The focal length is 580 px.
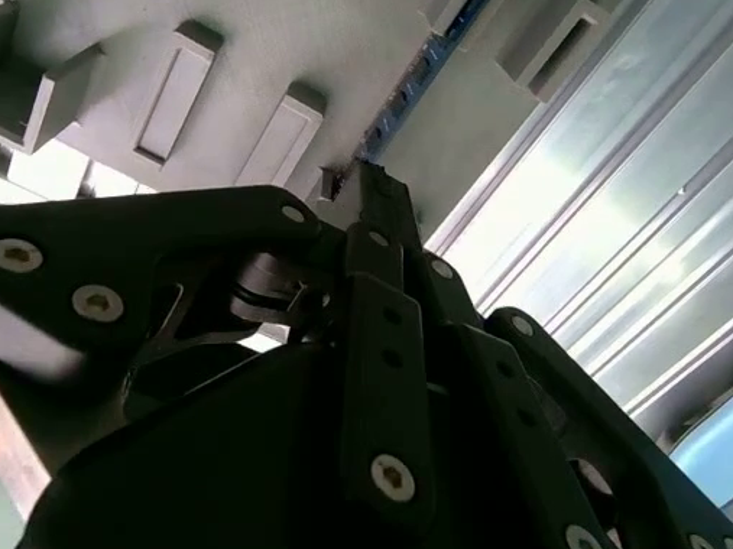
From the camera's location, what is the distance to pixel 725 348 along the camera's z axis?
1.032 feet

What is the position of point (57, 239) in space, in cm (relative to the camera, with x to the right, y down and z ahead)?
(-4.5, -0.5, 8.0)

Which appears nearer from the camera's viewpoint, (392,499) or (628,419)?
(392,499)

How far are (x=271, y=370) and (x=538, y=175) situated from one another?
0.660ft

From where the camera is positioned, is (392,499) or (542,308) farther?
(542,308)

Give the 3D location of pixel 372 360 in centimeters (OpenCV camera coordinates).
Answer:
(0.1, 1.2, 8.5)

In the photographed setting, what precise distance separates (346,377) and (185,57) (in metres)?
0.172

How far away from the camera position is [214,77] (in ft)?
0.724

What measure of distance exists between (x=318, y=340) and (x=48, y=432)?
47 mm

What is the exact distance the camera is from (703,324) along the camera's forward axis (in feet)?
1.001

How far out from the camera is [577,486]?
3.22 inches

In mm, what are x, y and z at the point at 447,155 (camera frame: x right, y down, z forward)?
(34, -51, 243)

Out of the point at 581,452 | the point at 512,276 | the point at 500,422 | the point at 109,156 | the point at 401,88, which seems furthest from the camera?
the point at 512,276

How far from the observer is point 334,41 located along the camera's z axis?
0.214m

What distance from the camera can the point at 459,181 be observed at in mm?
251

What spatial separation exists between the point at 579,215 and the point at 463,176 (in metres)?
0.060

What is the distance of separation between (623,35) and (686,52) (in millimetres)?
27

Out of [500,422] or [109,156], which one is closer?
[500,422]

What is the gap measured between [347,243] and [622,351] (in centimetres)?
24.6

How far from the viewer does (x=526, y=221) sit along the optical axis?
268mm

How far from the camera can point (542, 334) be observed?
130 mm

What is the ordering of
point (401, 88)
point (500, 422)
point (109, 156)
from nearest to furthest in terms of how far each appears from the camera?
point (500, 422), point (401, 88), point (109, 156)

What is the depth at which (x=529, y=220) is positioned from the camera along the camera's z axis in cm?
26.8
